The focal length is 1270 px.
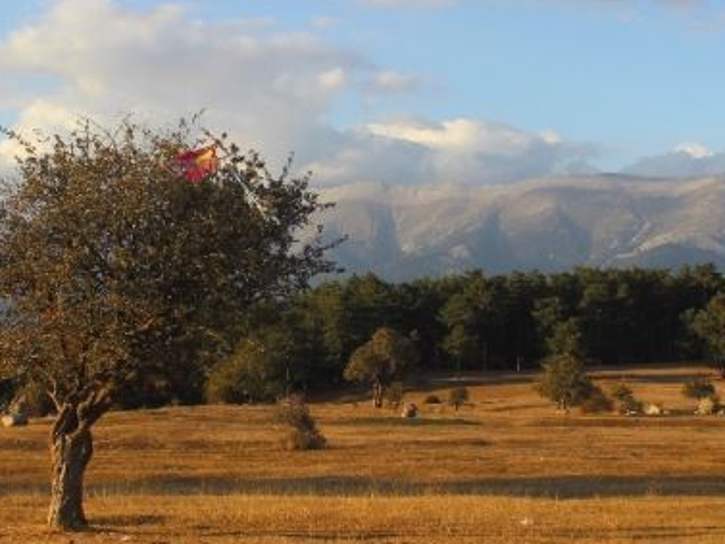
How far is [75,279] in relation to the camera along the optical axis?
28888 mm

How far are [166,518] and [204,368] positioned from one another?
15.1ft

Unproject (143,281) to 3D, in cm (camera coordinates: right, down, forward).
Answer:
(-492, 21, 2861)

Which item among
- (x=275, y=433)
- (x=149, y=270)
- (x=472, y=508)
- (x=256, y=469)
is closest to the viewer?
(x=149, y=270)

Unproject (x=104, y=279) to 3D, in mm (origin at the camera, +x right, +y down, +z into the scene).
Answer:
(-5858, 170, 28962)

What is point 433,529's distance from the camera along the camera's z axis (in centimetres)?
3124

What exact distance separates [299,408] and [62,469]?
112 feet

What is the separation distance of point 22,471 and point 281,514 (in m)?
20.2

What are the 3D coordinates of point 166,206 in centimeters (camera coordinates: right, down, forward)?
(-444, -148, 2876)

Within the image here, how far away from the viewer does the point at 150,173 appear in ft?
94.3

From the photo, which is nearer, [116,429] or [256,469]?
[256,469]

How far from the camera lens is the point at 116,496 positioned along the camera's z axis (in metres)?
40.0

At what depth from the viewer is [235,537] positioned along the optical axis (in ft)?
96.6

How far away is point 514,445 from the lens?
2573 inches

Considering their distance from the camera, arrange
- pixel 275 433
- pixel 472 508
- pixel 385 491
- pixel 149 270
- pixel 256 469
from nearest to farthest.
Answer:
pixel 149 270
pixel 472 508
pixel 385 491
pixel 256 469
pixel 275 433

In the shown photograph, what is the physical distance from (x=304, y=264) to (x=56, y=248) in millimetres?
5791

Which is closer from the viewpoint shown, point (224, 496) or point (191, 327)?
point (191, 327)

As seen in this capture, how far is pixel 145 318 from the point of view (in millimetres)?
28452

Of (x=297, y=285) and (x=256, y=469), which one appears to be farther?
(x=256, y=469)

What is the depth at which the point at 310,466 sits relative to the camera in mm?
53282

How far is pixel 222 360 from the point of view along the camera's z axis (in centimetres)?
3125

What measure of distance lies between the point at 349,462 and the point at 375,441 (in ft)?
39.7

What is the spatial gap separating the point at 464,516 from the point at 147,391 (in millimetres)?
9139
